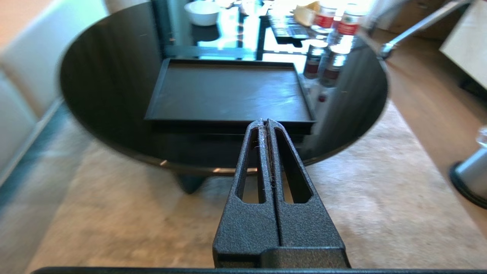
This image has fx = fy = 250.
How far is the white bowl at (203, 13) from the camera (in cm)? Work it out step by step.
Real size ≈ 11.0 cm
Edges: (187, 13), (218, 13)
Size in pixels = 218 − 187 = 31 px
Depth = focal length × real size / size in pixels = 250 × 11.0 / 31 = 88.7 cm
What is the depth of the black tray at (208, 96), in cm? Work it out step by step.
Real size ≈ 37.0 cm
Edges: (152, 95), (308, 99)
Size in pixels = √((308 − 152)² + (99 − 95)²) = 156 px
Depth = focal length × real size / size in pixels = 250 × 37.0 / 156 = 59.3 cm
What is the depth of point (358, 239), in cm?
82.0
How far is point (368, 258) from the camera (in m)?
0.780
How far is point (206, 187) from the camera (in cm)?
92.3
